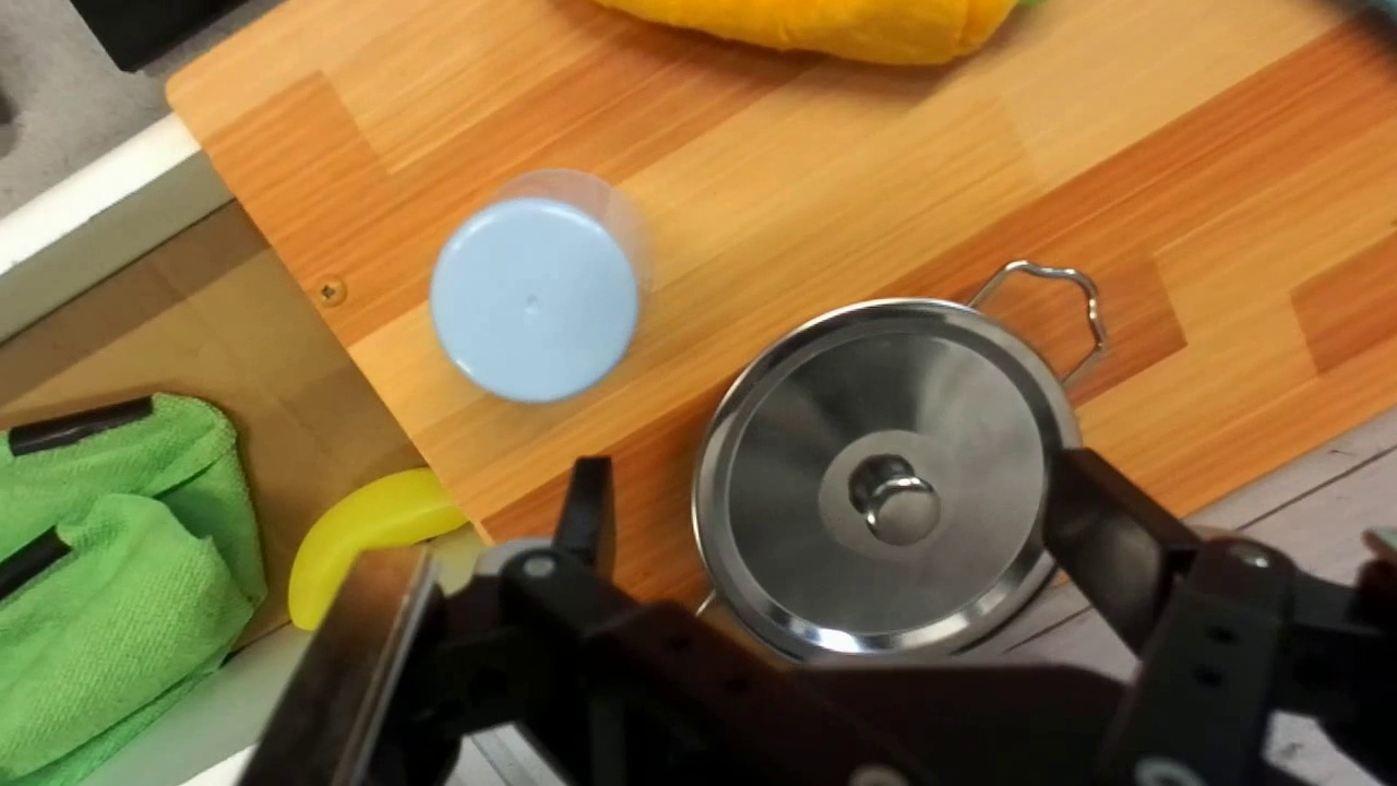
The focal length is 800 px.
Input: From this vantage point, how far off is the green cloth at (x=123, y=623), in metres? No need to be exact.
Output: 0.29 m.
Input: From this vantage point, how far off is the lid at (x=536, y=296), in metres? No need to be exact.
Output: 0.15 m.
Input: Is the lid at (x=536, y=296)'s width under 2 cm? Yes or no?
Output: No.
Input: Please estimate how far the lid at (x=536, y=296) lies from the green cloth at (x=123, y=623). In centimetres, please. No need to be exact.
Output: 25 cm.
